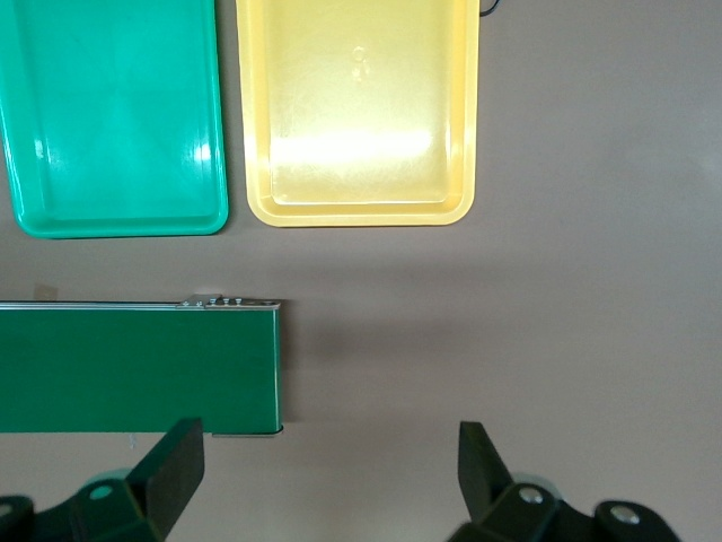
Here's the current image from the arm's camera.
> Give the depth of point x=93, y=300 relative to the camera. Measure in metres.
0.551 m
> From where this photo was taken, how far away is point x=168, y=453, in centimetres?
12.4 cm
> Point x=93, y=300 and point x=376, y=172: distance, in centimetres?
39.3 cm
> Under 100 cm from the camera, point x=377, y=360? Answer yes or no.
Yes
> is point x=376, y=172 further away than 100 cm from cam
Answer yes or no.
No
